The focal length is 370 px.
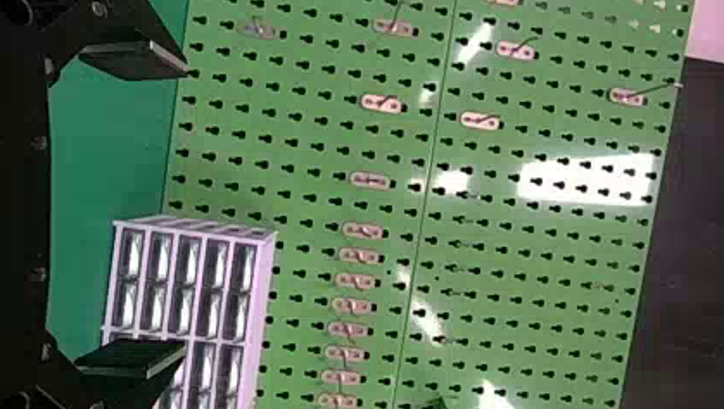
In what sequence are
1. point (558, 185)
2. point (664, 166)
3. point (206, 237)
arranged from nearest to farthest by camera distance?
point (206, 237) < point (558, 185) < point (664, 166)

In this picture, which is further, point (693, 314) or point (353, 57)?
point (693, 314)

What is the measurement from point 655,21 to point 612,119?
0.710ft

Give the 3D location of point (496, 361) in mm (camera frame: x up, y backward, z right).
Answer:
(-327, -768, 280)

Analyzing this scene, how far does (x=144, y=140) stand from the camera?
1.976 feet

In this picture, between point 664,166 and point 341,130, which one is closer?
point 341,130

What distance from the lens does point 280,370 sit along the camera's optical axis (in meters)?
0.75

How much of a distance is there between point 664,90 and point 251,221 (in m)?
0.88

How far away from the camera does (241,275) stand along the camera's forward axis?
0.57m

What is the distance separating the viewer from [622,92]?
75.8cm

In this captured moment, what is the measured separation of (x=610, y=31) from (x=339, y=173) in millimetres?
623

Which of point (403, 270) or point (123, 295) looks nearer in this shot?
point (123, 295)

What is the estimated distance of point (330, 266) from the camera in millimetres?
730

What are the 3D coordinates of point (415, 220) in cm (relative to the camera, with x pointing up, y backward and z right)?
(-3.1, -73.9, 10.6)

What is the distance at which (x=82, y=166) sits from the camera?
1.530 feet

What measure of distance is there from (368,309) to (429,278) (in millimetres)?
136

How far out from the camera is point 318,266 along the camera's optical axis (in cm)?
72.8

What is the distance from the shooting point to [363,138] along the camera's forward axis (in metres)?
0.72

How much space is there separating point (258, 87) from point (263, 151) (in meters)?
0.12

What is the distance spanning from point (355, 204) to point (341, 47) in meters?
0.30

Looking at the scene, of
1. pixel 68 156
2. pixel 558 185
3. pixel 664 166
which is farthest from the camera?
pixel 664 166

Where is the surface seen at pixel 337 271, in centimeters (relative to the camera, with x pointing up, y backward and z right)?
(-13.2, -73.2, -4.7)

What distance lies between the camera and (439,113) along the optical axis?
73.3cm
